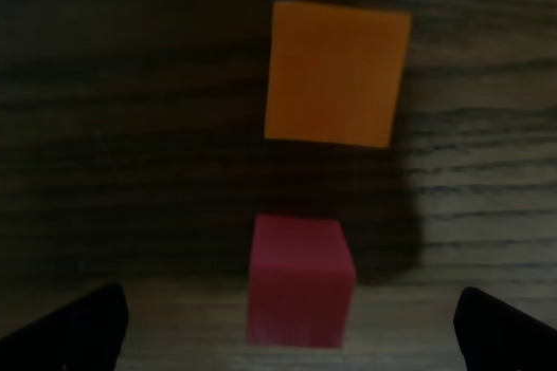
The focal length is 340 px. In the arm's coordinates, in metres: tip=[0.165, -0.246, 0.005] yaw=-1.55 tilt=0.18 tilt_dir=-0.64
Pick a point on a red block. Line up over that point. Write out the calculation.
Red block: at (302, 270)
Where the gripper would land: (287, 308)
Gap right in the image ≈ 0.002 m
Gap up in the image ≈ 0.019 m
Image right, in the arm's axes = (cos(yaw), sin(yaw)) = (cos(-1.55), sin(-1.55)) = (0.021, -1.000)
Image up, in the arm's axes = (-sin(yaw), cos(yaw)) = (1.000, 0.021)
Move = gap right × image right + gap up × image up = 0.002 × (0.021, -1.000) + 0.019 × (1.000, 0.021) = (0.019, -0.002) m
Goal = tip + move = (0.165, -0.246) + (0.019, -0.002) = (0.184, -0.248) m
Distance to move = √(0.019² + (-0.002)²) = 0.019 m
Lined up before moving (within 0.02 m)? 0.019 < 0.02, so yes
